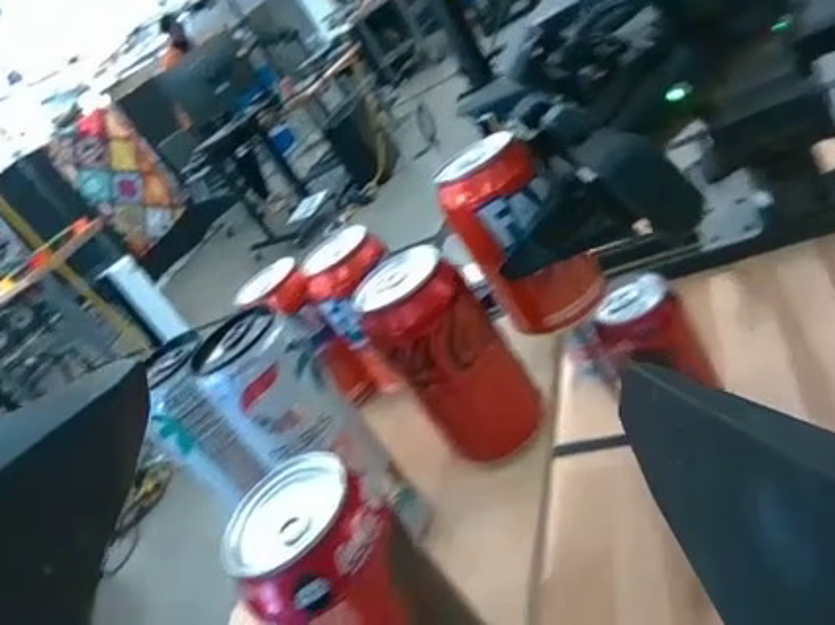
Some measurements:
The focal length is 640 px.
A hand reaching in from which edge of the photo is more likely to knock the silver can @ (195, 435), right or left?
left

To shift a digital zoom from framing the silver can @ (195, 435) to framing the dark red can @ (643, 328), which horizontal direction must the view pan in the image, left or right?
right

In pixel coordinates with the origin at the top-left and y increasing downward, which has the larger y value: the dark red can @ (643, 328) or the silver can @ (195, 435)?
the silver can

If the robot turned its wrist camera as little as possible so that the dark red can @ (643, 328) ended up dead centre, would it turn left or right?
right

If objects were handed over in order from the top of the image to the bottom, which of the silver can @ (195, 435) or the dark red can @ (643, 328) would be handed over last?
the silver can

